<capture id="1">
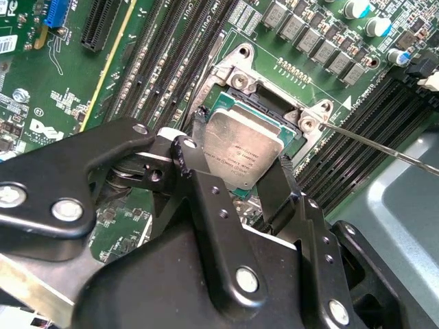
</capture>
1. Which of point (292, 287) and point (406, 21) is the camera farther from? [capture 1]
point (406, 21)
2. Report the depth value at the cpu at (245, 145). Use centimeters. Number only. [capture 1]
14.6
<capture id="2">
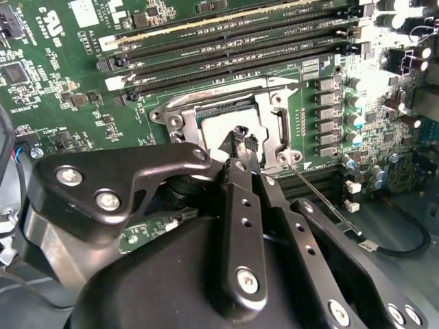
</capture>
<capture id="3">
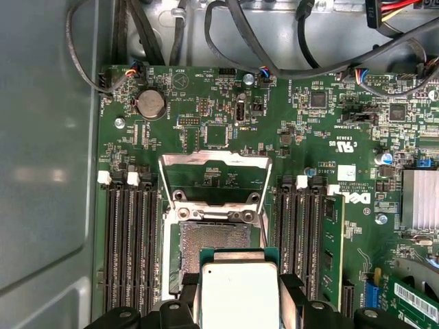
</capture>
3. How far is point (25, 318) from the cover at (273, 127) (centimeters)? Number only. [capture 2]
23.7
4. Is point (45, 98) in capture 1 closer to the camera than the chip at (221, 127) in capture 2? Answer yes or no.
Yes.
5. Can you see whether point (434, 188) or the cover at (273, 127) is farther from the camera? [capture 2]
point (434, 188)
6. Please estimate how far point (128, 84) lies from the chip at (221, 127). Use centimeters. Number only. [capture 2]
6.5
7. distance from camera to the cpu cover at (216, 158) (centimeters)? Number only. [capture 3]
19.9
